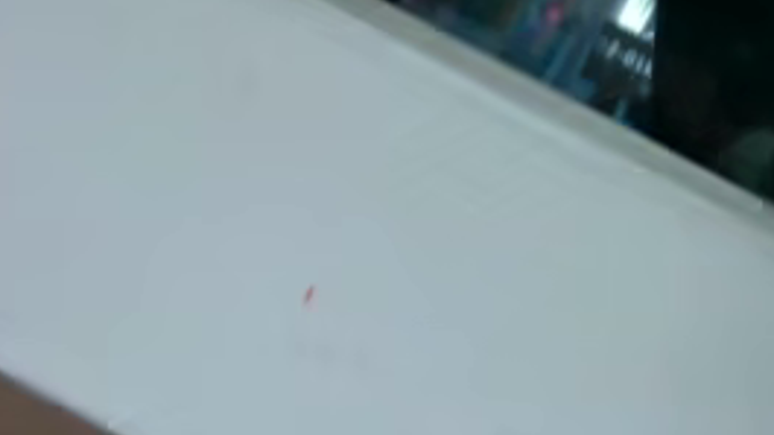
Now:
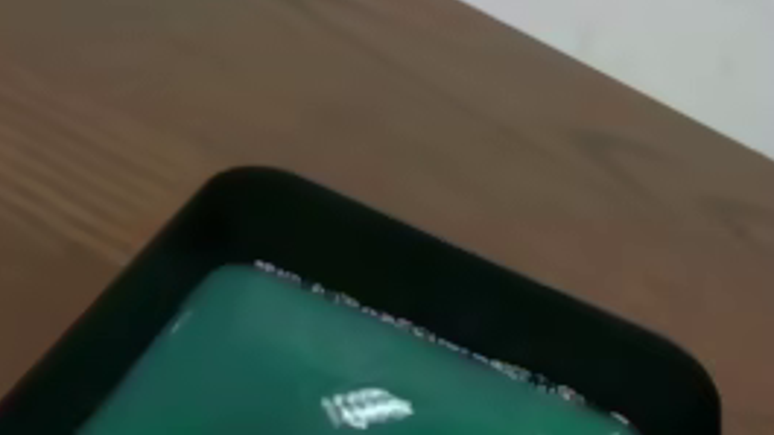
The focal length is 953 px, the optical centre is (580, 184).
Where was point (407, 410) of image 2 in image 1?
out of view
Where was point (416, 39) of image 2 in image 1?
out of view
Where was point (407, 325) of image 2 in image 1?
out of view
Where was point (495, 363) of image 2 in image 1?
out of view
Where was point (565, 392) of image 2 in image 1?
out of view
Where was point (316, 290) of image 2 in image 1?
out of view
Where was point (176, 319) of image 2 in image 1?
out of view
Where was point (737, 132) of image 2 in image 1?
out of view
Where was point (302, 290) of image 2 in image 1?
out of view
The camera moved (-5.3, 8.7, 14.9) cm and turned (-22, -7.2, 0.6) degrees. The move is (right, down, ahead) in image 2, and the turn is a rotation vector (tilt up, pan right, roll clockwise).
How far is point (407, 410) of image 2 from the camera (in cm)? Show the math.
In image 1: out of view, so can't triangulate
Depth ≈ 31.4 cm
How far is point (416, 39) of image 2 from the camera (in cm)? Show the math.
In image 1: out of view, so can't triangulate
Depth ≈ 54.4 cm
